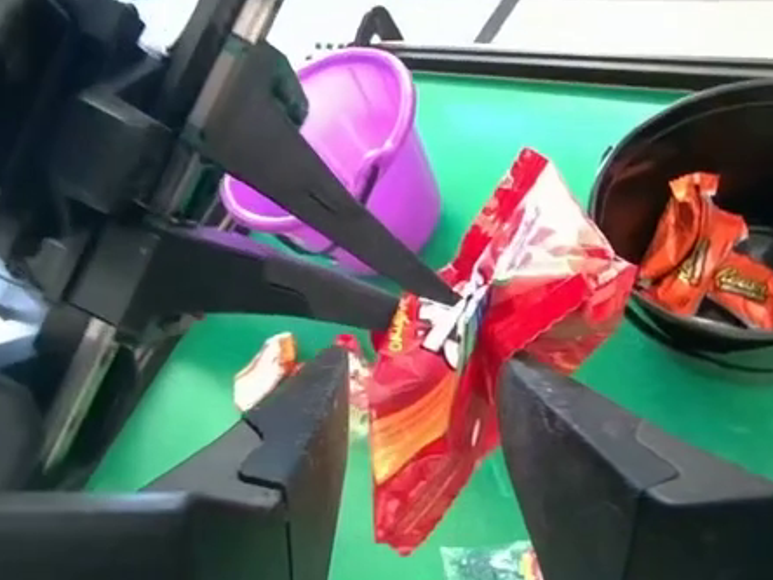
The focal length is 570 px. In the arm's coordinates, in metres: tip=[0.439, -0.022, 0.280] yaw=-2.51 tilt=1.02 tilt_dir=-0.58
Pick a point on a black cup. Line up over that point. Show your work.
Black cup: pixel (770, 216)
Spot straight below the gripper: (468, 404)
Gap right in the picture ≈ 0.115 m
Gap up in the picture ≈ 0.178 m
Picture right, in the arm's axes = (cos(yaw), sin(yaw)) = (cos(-2.51), sin(-2.51)) = (-0.807, -0.590)
Picture up, in the arm's axes = (-sin(yaw), cos(yaw)) = (0.590, -0.807)
Move = gap right × picture right + gap up × picture up = 0.115 × (-0.807, -0.590) + 0.178 × (0.590, -0.807) = (0.012, -0.211) m
Goal = tip + move = (0.439, -0.022) + (0.012, -0.211) = (0.451, -0.233) m
Distance to move = √(0.012² + (-0.211)²) = 0.211 m
Lined up before moving (within 0.02 m)? 0.211 ≥ 0.02, so no
